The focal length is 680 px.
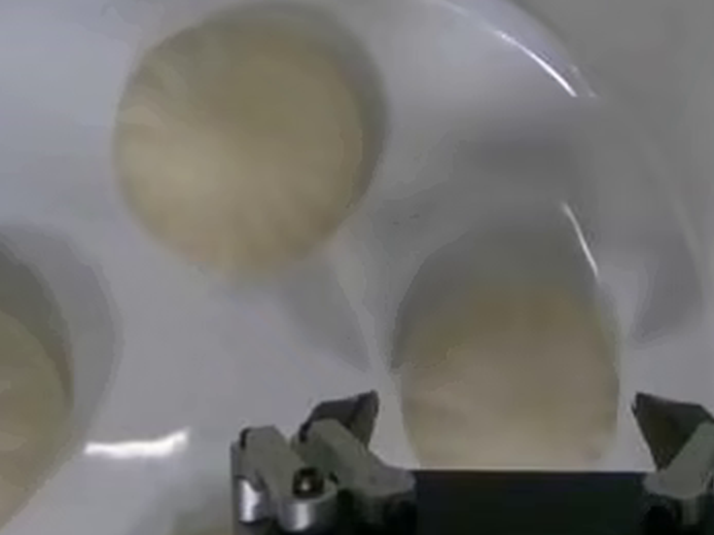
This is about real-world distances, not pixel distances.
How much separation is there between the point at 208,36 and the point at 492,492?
0.570ft

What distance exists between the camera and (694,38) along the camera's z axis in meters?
0.252

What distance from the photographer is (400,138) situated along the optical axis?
0.244 m

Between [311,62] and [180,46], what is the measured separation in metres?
0.043

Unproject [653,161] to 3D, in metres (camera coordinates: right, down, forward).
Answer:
(0.117, -0.042, 0.250)

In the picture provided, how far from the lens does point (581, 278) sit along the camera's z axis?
9.67 inches

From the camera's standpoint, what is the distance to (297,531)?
0.148 metres

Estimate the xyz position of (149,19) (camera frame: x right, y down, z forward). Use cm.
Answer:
(-6.8, -8.3, 23.7)

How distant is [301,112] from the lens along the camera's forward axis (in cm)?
23.7

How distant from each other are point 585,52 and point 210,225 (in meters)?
0.154

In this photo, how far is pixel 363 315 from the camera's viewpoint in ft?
0.821

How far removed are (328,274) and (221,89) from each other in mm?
72

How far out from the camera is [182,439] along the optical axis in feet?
0.814

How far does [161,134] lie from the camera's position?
0.775 feet

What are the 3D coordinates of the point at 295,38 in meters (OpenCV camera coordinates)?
(-0.020, -0.079, 0.238)

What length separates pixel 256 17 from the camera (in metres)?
0.238

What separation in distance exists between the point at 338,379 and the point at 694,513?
0.150 m

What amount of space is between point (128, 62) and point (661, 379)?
223 mm
